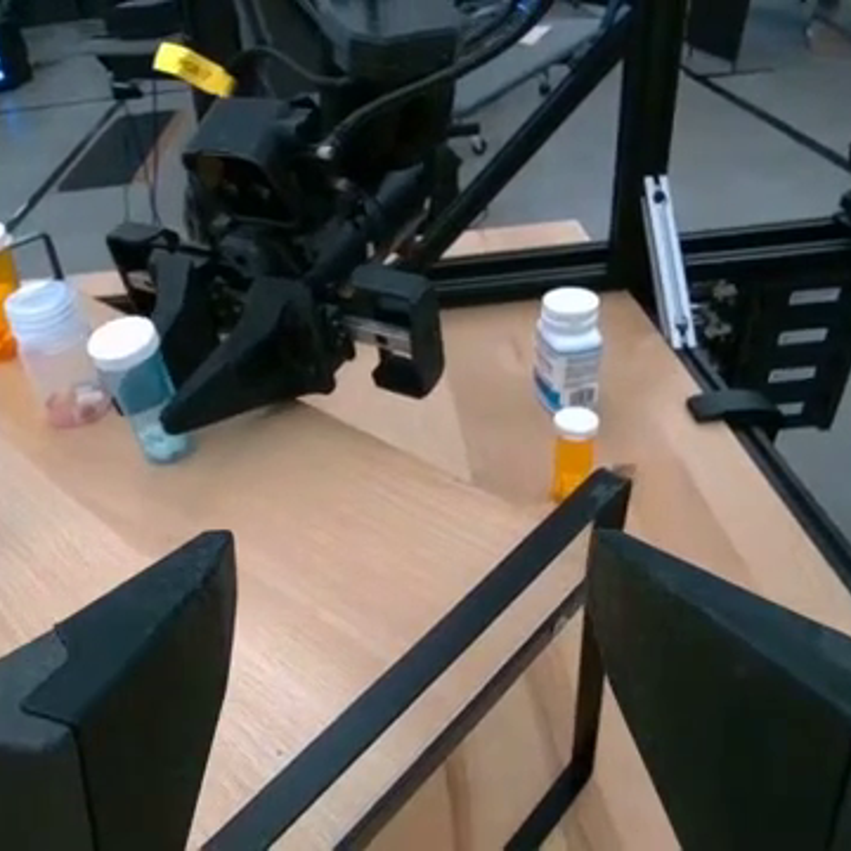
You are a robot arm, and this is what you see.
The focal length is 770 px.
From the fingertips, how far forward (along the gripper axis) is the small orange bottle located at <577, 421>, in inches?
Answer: 13.6
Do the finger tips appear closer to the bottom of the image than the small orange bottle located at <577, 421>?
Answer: yes
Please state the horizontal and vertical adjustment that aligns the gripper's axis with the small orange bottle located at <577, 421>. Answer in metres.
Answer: 0.134 to the right, 0.097 down
